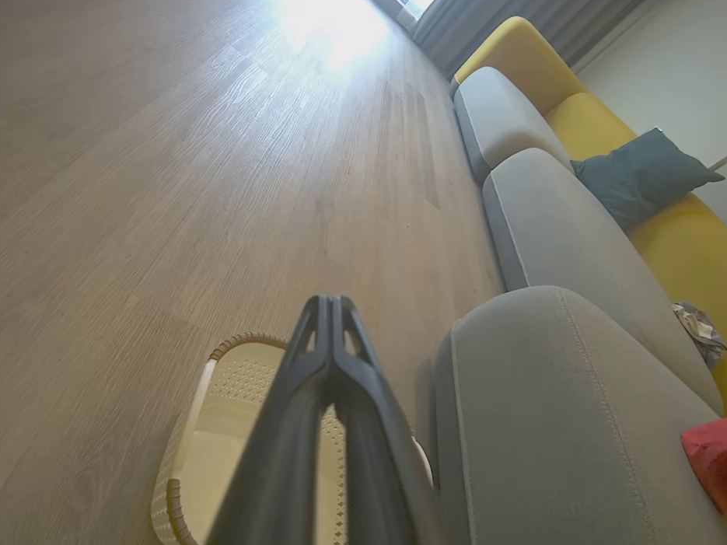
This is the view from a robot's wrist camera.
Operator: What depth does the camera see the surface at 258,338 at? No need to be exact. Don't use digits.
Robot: Forty-five centimetres.
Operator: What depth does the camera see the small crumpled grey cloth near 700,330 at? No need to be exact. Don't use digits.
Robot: One hundred fifteen centimetres.
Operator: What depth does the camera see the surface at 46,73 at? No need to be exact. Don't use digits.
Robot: Fifty-nine centimetres.
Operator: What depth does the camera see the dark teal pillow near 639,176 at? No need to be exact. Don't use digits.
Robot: One hundred sixty-five centimetres.
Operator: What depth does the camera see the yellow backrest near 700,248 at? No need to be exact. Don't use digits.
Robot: One hundred forty-four centimetres.
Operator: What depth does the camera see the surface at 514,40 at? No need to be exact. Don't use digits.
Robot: Two hundred thirty-five centimetres.
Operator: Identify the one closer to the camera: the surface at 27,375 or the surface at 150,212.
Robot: The surface at 27,375.
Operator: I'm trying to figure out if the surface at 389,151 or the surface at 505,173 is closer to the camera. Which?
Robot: The surface at 389,151.
